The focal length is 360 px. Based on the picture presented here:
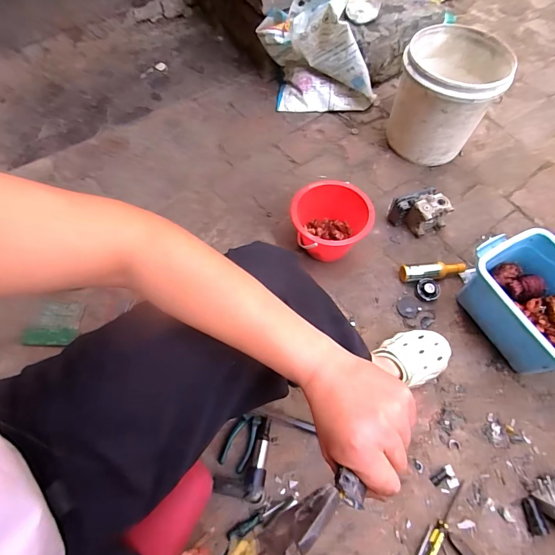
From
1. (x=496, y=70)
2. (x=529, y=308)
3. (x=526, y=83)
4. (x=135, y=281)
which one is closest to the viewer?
(x=135, y=281)

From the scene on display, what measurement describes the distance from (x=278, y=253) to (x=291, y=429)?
46.5 centimetres

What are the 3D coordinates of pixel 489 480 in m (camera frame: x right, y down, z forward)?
(0.397, 0.379, 0.673)

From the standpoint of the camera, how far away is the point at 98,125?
1150 mm

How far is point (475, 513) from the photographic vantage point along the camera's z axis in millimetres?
651

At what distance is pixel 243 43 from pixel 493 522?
1427 millimetres

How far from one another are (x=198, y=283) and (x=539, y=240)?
0.745m

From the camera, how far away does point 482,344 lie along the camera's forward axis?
2.596ft

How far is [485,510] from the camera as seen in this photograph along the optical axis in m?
0.653

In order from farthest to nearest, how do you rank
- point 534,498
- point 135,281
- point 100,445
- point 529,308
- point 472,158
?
point 472,158
point 529,308
point 534,498
point 100,445
point 135,281

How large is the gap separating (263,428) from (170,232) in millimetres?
516

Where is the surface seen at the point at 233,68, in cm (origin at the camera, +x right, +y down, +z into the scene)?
(-15.1, -71.7, 123.1)

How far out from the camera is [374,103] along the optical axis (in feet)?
3.693

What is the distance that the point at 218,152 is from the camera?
1.086 m

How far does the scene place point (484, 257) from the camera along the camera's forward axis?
0.712m

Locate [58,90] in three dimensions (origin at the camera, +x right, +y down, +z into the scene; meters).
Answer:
(-0.723, -0.618, 1.185)

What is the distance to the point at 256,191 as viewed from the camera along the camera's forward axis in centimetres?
100.2

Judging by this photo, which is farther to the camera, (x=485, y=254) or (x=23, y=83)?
(x=23, y=83)

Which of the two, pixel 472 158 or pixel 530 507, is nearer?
pixel 530 507

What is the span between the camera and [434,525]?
2.105ft

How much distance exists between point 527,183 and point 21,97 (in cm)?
155.9

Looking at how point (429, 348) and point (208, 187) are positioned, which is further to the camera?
point (208, 187)

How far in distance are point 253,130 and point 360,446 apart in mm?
1048
